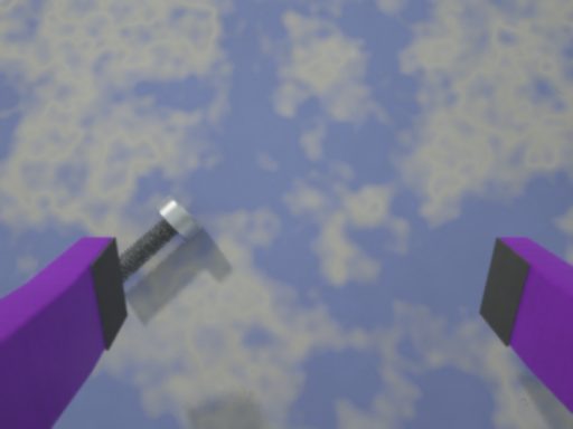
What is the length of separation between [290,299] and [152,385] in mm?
52

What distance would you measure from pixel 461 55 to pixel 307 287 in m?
0.10

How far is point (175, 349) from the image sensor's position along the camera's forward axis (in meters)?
0.13

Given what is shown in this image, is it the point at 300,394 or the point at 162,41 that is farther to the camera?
the point at 162,41

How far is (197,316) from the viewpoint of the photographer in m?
0.14

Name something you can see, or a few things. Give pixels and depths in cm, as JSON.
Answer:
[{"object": "bolt", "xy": [159, 236], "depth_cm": 13.0}]

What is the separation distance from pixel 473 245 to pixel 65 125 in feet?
0.50

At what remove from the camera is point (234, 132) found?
0.15 m

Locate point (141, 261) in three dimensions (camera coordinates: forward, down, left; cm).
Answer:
(13.1, 1.5, 4.6)

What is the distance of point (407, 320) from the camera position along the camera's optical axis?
13.3 centimetres

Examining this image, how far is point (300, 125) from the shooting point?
0.488 ft

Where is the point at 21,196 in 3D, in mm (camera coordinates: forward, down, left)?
(146, -7, 95)

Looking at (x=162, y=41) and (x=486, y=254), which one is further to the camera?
(x=162, y=41)

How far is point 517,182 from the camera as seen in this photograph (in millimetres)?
142

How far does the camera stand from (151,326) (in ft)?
0.44

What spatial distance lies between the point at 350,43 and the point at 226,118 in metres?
0.06

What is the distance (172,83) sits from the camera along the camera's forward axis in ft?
0.51
